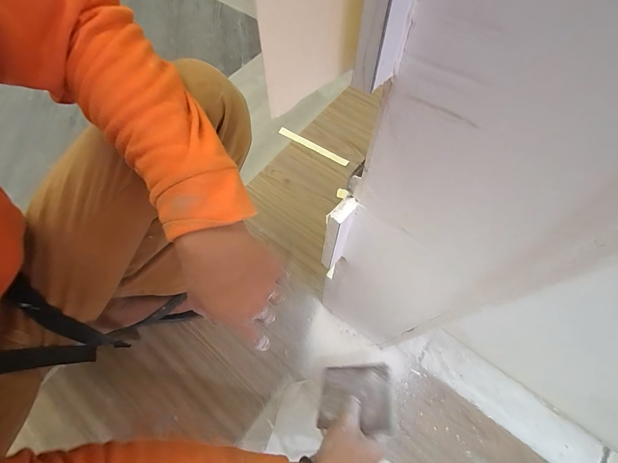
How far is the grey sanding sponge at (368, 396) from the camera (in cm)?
42.3
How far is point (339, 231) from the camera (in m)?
0.242
